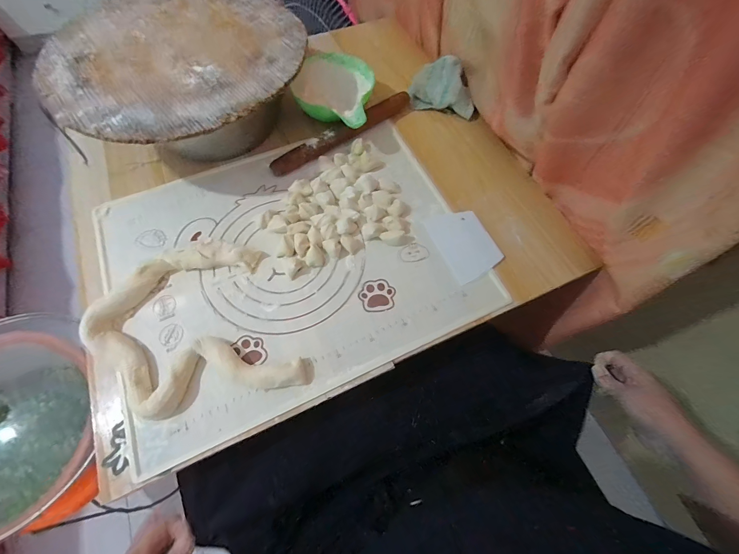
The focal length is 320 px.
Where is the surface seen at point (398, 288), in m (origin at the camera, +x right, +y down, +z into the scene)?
(0.040, 0.016, 0.449)

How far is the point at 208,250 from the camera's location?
44.3cm

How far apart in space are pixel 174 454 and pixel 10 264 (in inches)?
42.82

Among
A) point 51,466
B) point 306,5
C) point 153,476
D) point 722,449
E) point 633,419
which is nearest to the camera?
point 153,476

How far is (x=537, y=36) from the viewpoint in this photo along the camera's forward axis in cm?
39.1

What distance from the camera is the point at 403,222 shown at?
481mm

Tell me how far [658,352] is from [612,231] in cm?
37.8

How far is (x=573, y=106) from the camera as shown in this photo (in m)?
0.413

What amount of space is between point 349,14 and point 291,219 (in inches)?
23.87

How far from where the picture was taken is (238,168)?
0.522m

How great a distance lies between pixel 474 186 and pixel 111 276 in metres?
0.561

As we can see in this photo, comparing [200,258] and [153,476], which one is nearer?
[153,476]

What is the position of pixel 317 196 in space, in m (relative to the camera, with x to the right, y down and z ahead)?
(-0.083, -0.127, 0.506)

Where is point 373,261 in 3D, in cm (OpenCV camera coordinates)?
(0.5, -2.2, 46.5)

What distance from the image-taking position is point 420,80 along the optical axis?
0.594m

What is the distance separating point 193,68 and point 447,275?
454 millimetres

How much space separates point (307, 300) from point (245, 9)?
474 mm

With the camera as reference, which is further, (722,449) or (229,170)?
(722,449)

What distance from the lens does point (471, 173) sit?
53.6cm

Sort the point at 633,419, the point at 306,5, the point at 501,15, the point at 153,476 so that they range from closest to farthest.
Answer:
the point at 153,476 → the point at 633,419 → the point at 501,15 → the point at 306,5

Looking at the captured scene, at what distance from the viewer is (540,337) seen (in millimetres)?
570

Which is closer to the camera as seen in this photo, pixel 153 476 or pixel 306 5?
pixel 153 476

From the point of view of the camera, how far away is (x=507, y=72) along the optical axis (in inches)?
18.82
